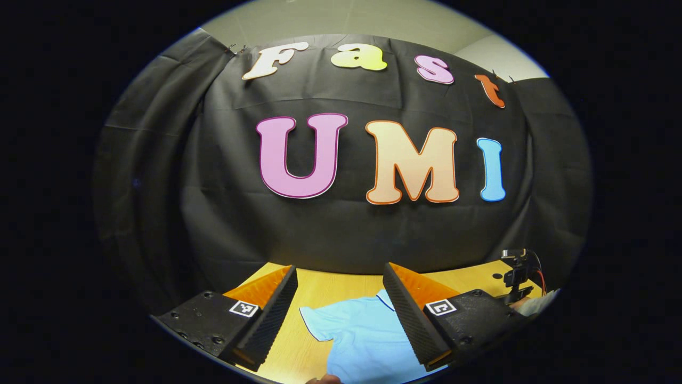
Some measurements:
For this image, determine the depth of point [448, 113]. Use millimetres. 499 mm
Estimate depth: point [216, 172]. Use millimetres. 551 mm
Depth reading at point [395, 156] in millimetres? 503 mm
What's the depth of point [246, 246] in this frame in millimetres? 566 mm
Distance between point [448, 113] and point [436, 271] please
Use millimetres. 704 mm
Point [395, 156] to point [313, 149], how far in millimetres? 262 mm
